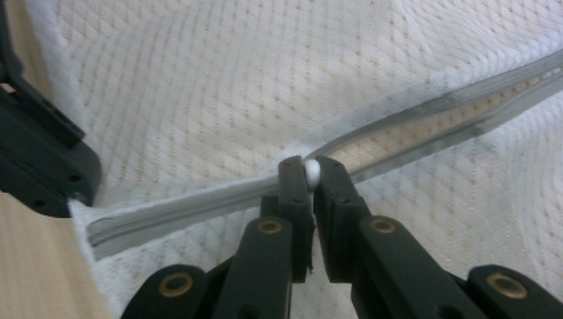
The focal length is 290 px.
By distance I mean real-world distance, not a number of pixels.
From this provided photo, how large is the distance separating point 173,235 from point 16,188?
0.165 feet

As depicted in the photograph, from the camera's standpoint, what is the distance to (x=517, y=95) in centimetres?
14.0

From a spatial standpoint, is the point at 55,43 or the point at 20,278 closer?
the point at 20,278

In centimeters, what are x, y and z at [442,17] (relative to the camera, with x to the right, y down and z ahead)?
(8.4, -7.3, 14.9)

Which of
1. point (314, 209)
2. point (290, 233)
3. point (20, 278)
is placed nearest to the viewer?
point (290, 233)

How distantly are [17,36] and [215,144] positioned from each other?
11.7cm

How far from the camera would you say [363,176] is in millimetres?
119

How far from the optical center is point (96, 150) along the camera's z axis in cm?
13.2

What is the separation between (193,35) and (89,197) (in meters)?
0.093

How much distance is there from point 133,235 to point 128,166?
0.045 metres

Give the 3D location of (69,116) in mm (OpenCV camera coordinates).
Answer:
(-100, -20, 135)

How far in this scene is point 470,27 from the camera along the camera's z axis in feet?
0.483

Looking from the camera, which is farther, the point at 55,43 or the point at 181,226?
the point at 55,43

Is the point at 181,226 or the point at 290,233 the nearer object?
the point at 290,233

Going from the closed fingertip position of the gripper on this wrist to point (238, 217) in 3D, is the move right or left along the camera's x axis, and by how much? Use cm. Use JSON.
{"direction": "left", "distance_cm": 2.4}

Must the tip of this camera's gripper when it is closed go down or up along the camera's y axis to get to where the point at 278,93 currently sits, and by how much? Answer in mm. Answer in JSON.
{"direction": "up", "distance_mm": 38}

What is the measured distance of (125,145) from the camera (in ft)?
0.434

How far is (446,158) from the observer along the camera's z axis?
5.06 inches

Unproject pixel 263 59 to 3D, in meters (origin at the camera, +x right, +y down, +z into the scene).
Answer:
(-0.009, -0.049, 0.141)

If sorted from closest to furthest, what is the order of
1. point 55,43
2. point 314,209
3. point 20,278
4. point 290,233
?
1. point 290,233
2. point 314,209
3. point 20,278
4. point 55,43

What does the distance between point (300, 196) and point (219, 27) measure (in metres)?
0.110

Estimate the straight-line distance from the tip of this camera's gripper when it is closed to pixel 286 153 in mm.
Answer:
14

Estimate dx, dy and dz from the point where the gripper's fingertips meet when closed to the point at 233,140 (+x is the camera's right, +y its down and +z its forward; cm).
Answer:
(-3.1, -1.5, 2.1)

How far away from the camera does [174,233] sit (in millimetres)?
100

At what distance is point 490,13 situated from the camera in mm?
149

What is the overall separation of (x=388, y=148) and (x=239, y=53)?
8.3cm

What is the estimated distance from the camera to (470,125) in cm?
12.7
